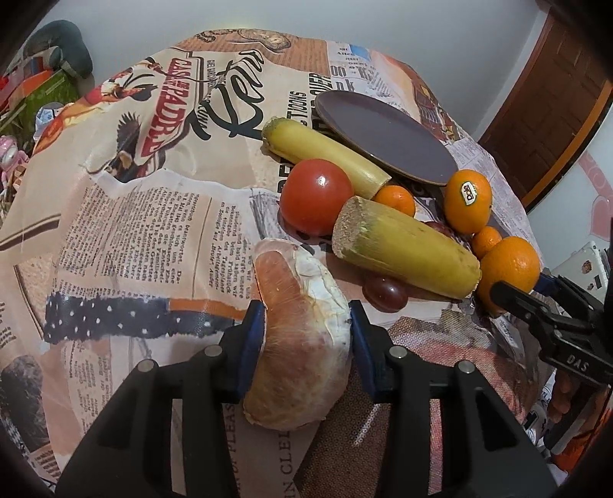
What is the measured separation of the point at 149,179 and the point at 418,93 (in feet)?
1.686

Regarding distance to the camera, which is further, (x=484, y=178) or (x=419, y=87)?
(x=419, y=87)

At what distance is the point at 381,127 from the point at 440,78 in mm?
1624

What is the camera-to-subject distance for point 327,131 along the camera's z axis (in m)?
0.230

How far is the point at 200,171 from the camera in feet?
0.540

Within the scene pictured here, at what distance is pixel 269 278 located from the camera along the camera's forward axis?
11.8cm

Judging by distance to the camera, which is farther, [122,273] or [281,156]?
[281,156]

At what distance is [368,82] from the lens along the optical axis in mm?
365

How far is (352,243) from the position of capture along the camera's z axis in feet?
0.381

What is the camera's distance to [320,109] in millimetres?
213

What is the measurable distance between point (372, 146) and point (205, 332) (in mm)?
229

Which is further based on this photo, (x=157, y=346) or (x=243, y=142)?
(x=243, y=142)

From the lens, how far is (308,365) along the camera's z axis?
0.291ft

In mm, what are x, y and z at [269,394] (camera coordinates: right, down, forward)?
(-16, 63, 86)

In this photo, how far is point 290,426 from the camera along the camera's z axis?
82 millimetres

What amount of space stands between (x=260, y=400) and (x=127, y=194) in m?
0.169

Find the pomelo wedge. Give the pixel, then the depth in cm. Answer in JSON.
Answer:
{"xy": [302, 337], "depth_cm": 9.4}

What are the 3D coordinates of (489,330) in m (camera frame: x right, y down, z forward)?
(0.141, 0.065, 0.134)
